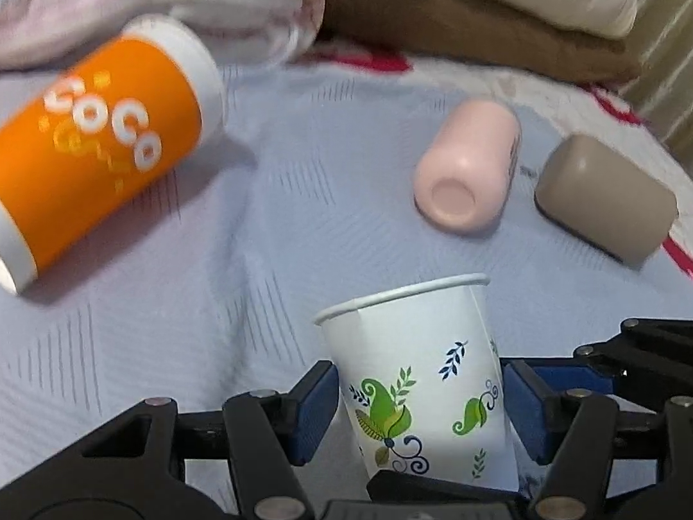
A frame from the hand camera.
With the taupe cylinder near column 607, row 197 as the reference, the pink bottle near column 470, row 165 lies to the left in the picture.
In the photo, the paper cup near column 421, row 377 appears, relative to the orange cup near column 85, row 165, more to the right.
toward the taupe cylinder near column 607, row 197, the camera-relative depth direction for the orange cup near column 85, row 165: farther
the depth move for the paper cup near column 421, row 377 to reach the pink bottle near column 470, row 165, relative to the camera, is farther
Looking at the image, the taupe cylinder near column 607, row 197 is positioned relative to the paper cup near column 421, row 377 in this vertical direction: up.
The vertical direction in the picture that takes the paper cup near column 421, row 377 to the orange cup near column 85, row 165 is up.
